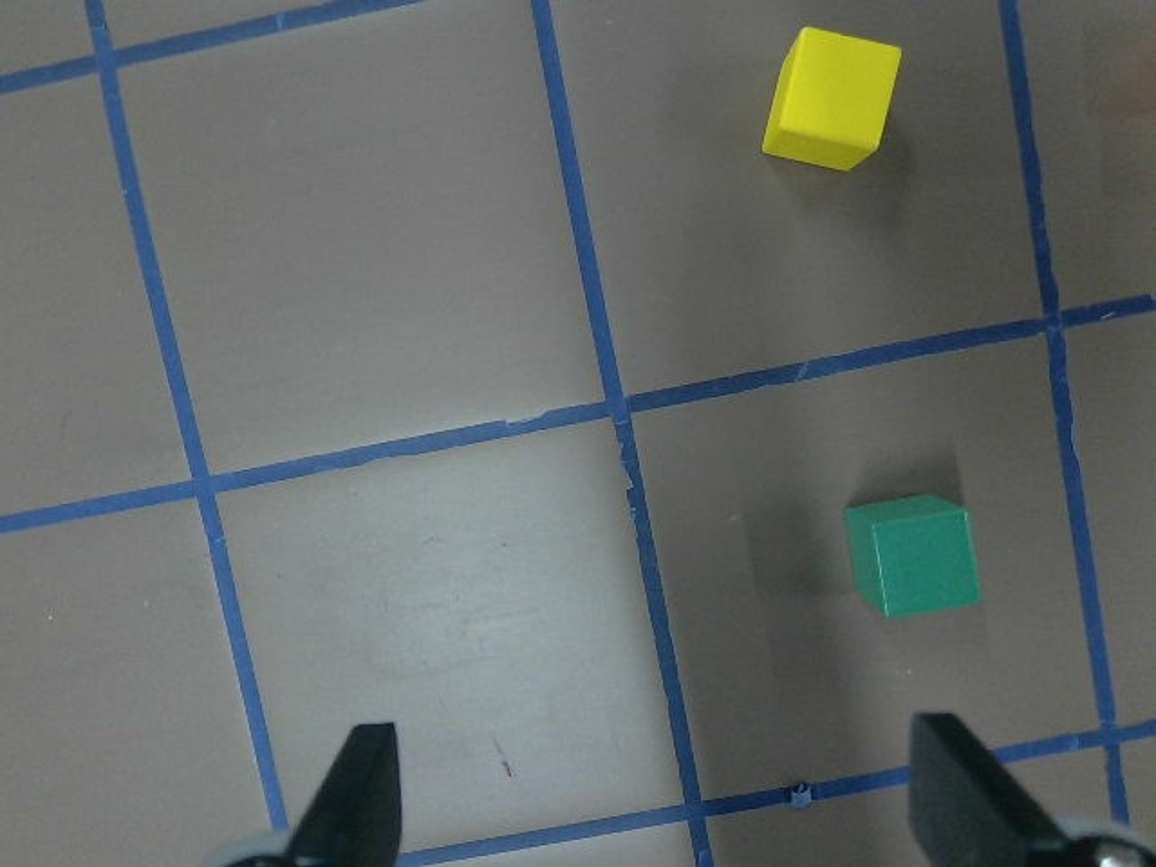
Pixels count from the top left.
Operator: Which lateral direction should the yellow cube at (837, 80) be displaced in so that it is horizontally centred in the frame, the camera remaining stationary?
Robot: Left
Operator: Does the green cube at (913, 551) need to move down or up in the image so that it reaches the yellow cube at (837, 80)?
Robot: Up
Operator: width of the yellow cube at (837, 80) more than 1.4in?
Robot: Yes
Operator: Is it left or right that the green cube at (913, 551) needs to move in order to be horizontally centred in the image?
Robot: Left
